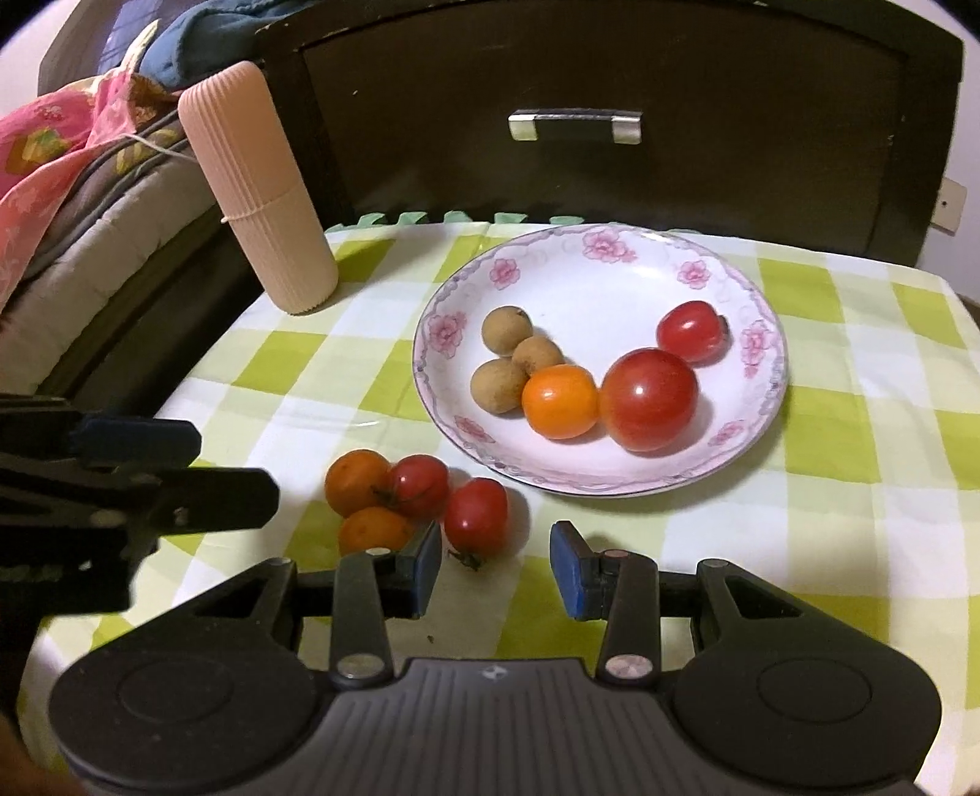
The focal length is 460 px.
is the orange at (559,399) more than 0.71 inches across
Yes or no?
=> yes
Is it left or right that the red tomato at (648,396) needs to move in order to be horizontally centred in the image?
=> left
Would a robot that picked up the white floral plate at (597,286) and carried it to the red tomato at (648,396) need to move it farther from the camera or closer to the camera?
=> closer
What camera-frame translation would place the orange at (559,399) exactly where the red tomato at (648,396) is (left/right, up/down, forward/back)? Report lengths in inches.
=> 1.2 inches to the right, 0.0 inches up and 0.8 inches back
